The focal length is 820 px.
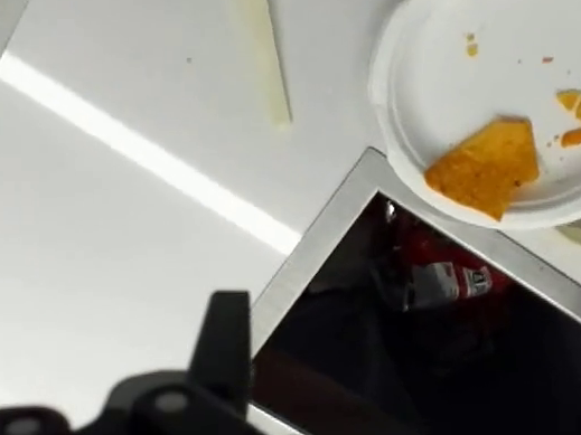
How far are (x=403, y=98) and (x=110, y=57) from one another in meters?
0.149

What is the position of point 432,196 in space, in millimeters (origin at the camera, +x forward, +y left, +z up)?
(423, -74, 11)

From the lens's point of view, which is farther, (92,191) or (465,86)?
(92,191)

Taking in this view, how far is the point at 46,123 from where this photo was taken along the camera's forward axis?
1.422 ft

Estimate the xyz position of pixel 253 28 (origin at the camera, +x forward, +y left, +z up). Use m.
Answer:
(0.409, 0.018, 0.093)

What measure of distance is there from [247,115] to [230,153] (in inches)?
0.90

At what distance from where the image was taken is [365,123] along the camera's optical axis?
1.389 ft

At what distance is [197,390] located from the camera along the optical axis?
11.8cm

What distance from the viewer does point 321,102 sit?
0.421m

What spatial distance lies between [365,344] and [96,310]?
40.7 centimetres

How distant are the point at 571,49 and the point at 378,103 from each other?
9.8 cm

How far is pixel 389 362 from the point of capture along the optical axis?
2.749 ft

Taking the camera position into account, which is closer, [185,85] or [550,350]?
[185,85]

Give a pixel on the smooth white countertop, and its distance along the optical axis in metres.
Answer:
(94, 223), 0.452 metres

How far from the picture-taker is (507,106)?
1.363 ft

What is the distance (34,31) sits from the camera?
416 mm

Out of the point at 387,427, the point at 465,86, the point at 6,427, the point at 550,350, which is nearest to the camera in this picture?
the point at 6,427

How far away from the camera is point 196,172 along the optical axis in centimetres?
43.8
